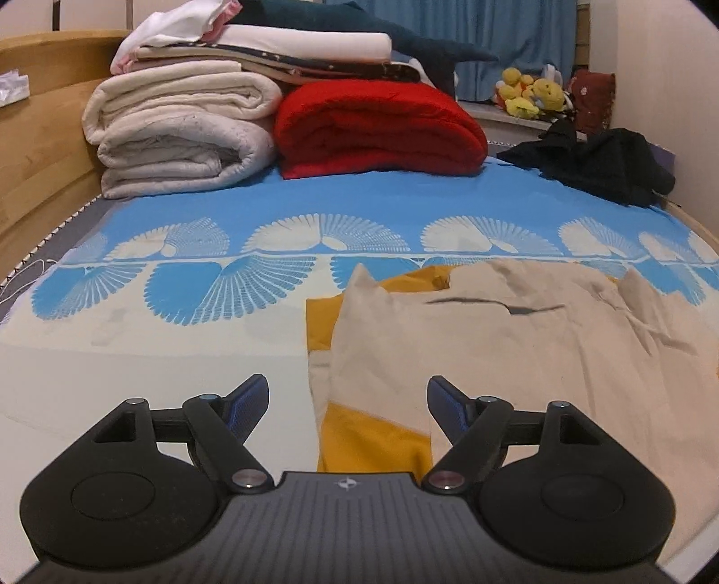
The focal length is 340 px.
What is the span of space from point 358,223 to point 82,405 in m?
0.53

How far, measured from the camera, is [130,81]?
0.63m

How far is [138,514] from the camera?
0.137 feet

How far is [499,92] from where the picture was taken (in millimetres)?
1274

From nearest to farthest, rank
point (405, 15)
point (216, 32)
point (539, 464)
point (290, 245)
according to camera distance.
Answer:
point (539, 464)
point (290, 245)
point (216, 32)
point (405, 15)

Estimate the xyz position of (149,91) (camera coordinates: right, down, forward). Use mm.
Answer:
(-562, -579, 666)

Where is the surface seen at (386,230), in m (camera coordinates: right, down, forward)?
(0.062, -0.124, 0.587)

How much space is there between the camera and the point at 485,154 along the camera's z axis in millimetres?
836

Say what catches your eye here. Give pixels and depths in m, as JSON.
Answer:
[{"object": "bed sheet", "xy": [180, 270], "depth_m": 0.488}, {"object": "red blanket", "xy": [377, 130], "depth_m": 0.762}]

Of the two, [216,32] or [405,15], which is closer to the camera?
[216,32]

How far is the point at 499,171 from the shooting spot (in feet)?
2.97

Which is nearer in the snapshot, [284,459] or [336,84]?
[284,459]

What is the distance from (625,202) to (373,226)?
2.992 ft

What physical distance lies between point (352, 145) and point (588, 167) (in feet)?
2.72

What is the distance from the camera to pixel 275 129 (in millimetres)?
771

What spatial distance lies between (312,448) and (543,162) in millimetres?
1190

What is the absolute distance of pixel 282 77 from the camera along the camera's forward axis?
75.6cm

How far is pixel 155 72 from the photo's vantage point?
0.64 m
